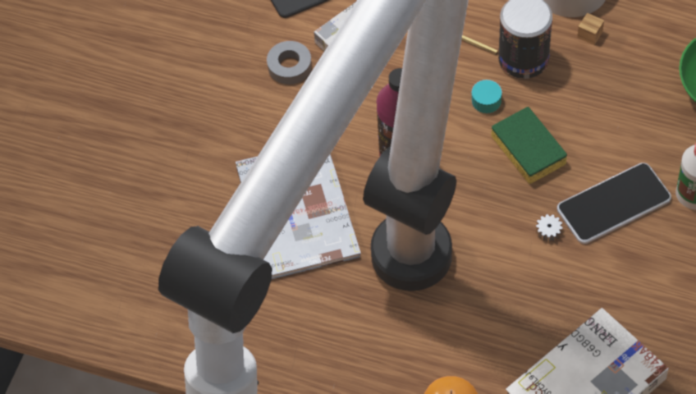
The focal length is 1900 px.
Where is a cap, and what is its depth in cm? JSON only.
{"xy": [486, 96], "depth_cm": 273.2}
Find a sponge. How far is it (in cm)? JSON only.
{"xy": [528, 144], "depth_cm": 268.2}
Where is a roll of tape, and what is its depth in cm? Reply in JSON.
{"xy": [289, 72], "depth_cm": 277.4}
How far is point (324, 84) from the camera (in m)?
2.066
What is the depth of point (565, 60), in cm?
278.8
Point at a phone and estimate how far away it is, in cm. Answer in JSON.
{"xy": [613, 203], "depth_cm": 264.7}
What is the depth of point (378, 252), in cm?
259.0
